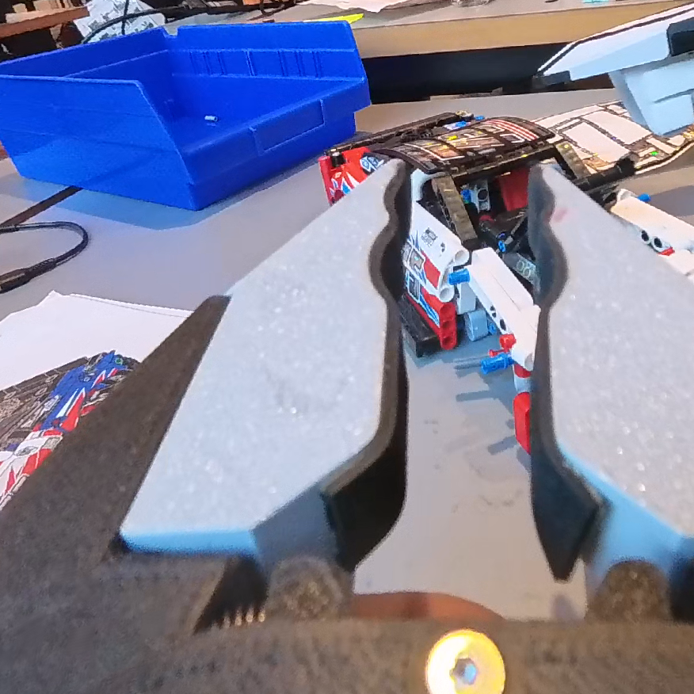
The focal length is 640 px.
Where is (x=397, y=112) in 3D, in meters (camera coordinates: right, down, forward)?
(0.055, -0.246, 0.631)

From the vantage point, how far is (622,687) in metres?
0.05

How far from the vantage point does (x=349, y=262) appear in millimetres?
102

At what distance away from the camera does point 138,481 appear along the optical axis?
0.08 meters

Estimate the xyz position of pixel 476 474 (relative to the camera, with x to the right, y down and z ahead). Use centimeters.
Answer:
(4.8, 4.2, 23.0)

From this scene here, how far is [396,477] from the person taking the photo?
81 millimetres

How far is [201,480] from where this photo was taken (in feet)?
0.25

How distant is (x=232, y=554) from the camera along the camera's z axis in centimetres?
7.1

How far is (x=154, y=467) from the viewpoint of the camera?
0.259 ft

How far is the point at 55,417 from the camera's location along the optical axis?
315 millimetres

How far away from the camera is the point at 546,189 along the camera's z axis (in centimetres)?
11.2
